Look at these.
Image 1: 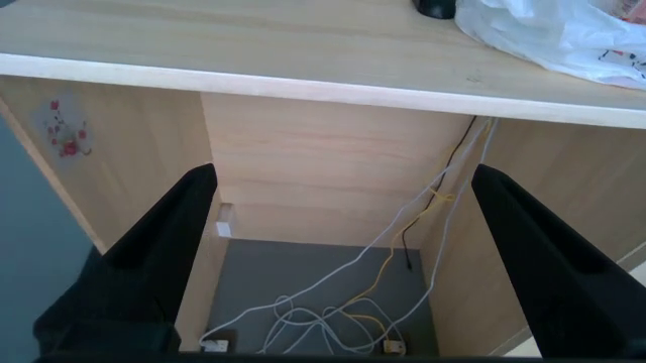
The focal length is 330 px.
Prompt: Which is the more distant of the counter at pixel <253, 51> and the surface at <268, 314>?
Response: the surface at <268, 314>

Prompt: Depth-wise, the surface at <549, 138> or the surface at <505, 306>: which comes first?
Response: the surface at <549, 138>

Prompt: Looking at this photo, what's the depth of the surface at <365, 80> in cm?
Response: 27.8 cm

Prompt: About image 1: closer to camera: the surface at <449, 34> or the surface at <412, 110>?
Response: the surface at <449, 34>

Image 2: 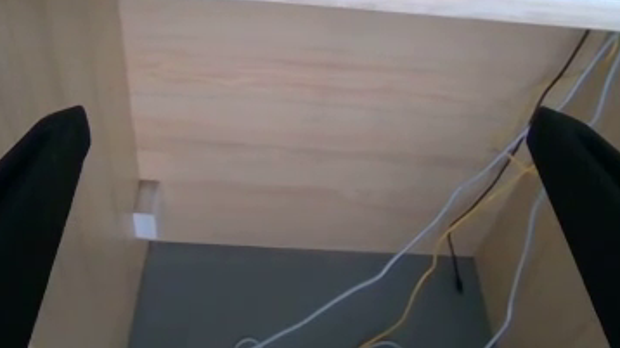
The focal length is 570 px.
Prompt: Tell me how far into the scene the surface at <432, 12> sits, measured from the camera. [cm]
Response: 28.1 cm

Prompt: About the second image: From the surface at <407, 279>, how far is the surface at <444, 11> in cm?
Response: 101.6 cm

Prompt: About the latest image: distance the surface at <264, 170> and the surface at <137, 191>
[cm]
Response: 23.7 cm

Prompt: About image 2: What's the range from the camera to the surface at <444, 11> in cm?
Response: 27.8 cm

